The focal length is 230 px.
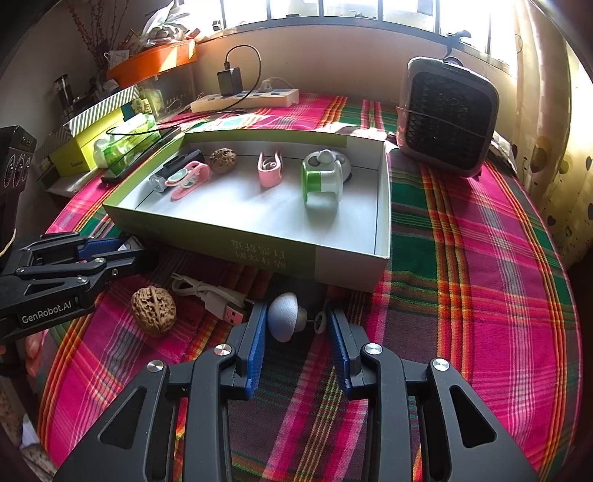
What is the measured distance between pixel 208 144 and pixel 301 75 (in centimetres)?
39.0

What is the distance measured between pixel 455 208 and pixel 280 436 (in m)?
0.233

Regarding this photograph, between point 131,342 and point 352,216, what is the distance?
0.617 feet

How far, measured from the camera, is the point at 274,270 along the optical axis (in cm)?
14.0

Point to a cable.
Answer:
(208, 293)

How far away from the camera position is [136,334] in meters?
0.119

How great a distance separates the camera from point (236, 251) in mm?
137

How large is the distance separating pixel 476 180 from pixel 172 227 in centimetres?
33.8

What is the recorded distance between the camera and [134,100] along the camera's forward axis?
0.421 meters

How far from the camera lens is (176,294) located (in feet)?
0.455

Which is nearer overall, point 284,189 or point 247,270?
point 247,270

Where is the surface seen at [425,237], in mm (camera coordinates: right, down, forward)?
(103, -9, 160)

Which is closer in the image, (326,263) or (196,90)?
(326,263)

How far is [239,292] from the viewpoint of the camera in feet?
0.429

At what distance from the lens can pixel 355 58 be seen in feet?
1.250

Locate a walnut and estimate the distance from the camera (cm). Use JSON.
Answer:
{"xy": [153, 310], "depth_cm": 10.8}

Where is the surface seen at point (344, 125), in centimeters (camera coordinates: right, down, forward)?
(7.3, -18.4, 30.1)

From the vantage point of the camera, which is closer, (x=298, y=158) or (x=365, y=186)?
(x=365, y=186)

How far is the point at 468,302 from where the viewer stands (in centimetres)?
12.2

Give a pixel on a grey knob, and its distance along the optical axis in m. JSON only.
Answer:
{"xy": [284, 321], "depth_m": 0.103}
